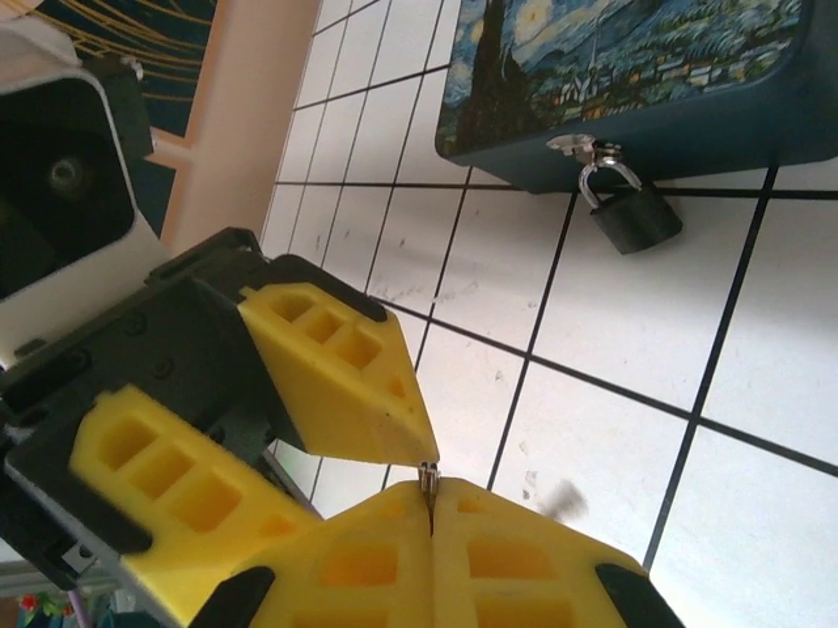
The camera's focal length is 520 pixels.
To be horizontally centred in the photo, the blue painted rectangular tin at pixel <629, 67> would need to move left.
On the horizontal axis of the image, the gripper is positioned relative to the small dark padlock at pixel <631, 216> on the left.
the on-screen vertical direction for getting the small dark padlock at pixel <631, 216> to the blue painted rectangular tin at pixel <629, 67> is up
